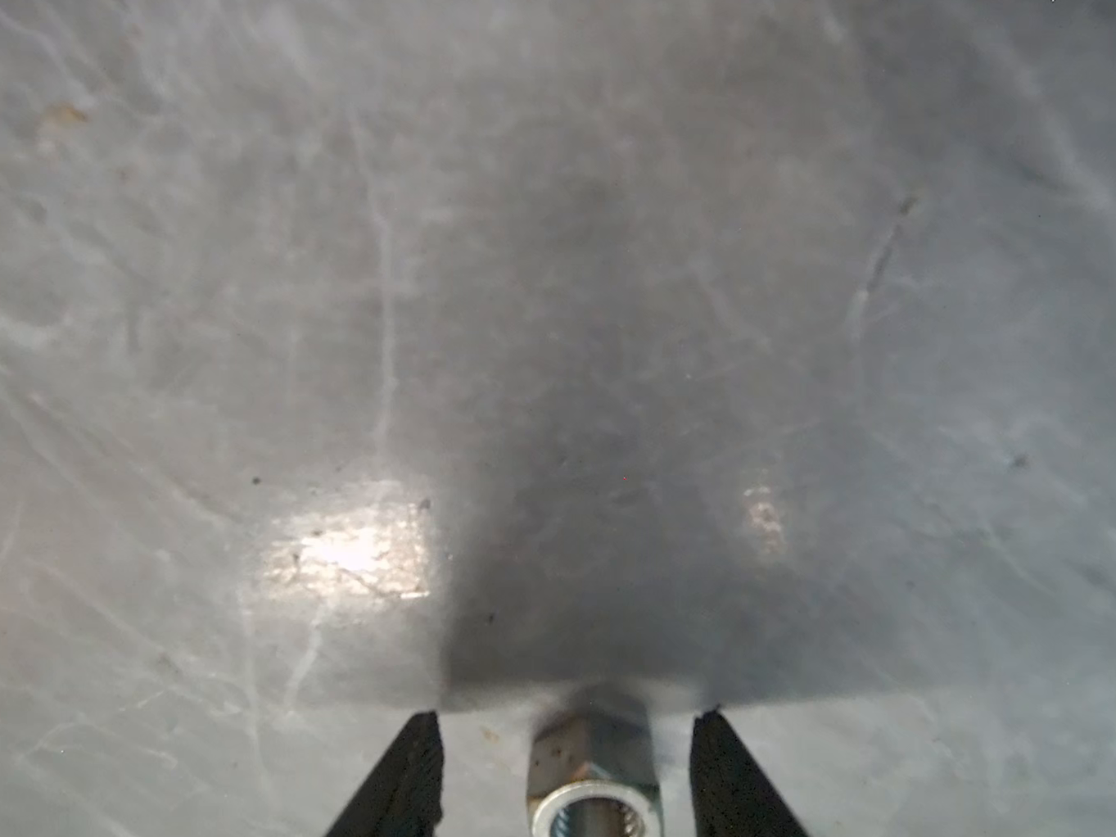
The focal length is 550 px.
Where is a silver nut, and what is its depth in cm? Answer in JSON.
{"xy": [597, 825], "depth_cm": 10.1}
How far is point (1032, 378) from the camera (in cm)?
8.5
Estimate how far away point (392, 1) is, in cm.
7.0
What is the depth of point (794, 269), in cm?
8.0
